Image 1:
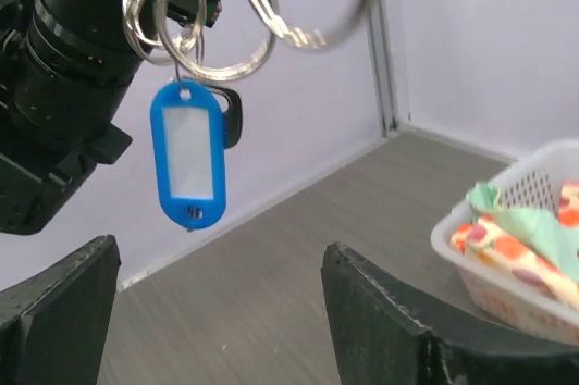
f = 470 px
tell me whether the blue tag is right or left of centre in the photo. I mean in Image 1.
Left

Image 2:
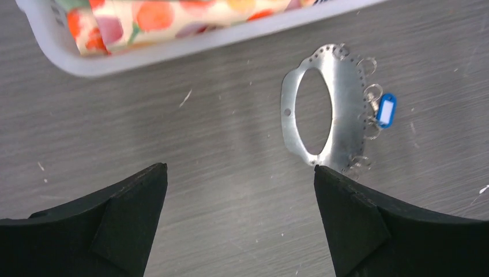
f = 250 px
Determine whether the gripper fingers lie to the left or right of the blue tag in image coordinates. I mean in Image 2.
Left

